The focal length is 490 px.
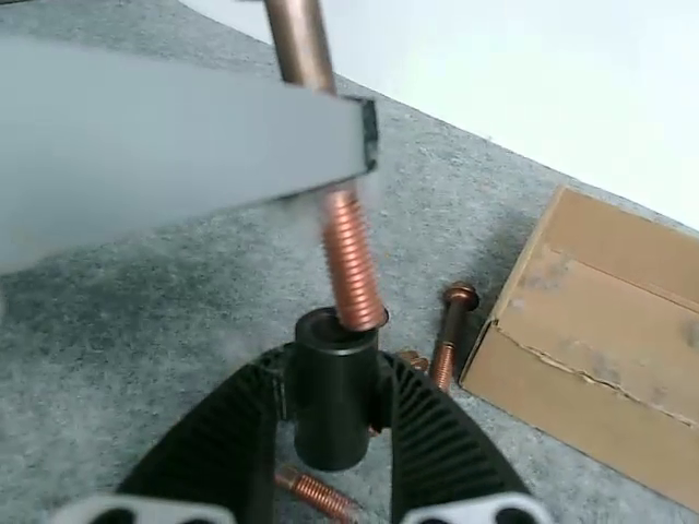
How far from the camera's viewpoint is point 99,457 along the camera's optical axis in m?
0.200

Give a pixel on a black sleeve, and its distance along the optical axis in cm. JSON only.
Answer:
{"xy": [333, 386], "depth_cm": 11.0}

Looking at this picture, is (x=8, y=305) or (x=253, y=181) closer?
(x=253, y=181)

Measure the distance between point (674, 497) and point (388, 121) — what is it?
1.305ft

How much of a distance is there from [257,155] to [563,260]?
1.046ft

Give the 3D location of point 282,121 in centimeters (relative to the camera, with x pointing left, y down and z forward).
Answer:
(1.3, -2.3, 8.0)

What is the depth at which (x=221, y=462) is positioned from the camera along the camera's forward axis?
8.5cm

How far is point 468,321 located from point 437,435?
210 millimetres

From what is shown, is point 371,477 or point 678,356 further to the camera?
point 678,356

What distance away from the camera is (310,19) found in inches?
3.82

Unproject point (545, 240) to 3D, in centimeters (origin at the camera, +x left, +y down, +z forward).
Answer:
(-13.0, -1.5, 35.1)

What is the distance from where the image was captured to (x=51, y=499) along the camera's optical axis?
0.185 m

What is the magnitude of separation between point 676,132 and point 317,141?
0.426 meters

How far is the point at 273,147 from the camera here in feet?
0.261

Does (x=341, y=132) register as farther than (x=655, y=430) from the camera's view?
No

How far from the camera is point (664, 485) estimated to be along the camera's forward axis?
0.745 ft

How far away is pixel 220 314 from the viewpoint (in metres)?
0.268

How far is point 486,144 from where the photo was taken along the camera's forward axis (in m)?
0.507
